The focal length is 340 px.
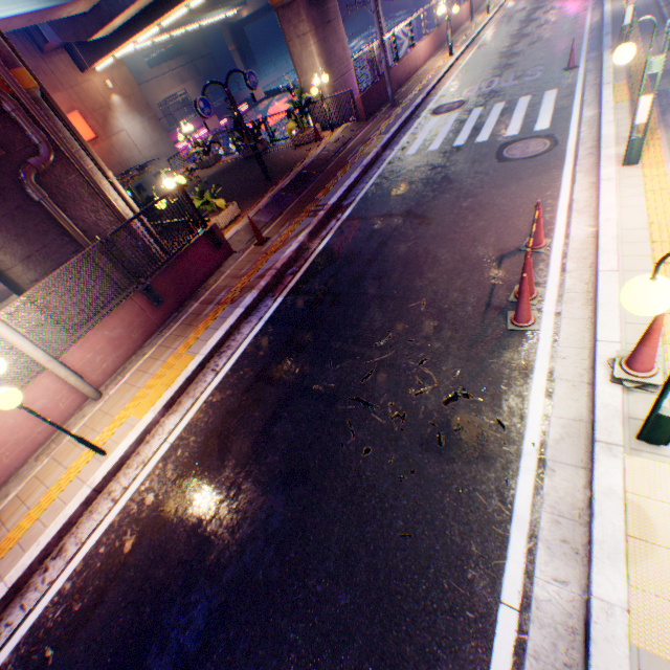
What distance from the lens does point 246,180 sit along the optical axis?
46.8 ft

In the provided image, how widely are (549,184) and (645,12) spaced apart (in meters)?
12.5

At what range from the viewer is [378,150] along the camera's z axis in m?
11.8

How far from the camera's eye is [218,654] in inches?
133

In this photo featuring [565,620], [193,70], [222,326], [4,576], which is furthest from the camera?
[193,70]

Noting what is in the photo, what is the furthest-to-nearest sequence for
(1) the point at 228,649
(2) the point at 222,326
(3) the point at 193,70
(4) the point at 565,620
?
(3) the point at 193,70, (2) the point at 222,326, (1) the point at 228,649, (4) the point at 565,620

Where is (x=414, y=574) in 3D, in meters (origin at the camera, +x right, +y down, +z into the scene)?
(0.78, 2.36, 3.31)

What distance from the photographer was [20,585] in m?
4.60

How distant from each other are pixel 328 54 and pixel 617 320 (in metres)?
16.3

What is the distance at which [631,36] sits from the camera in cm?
1120

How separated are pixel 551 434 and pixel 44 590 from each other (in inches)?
268

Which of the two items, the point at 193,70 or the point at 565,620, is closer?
the point at 565,620

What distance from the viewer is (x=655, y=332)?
3207 millimetres

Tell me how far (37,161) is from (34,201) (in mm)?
803

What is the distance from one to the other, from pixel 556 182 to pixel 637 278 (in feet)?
20.7

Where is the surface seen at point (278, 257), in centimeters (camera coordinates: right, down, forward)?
(-144, -201, 863)

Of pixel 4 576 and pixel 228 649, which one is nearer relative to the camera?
pixel 228 649

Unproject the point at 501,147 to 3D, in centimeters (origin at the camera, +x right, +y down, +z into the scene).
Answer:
(458, -516, 920)

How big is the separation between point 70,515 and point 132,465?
97 cm

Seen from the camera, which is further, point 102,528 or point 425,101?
point 425,101

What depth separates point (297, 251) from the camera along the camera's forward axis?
8734mm

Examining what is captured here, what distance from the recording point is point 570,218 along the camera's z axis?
20.4 feet

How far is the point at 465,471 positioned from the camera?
3.80m
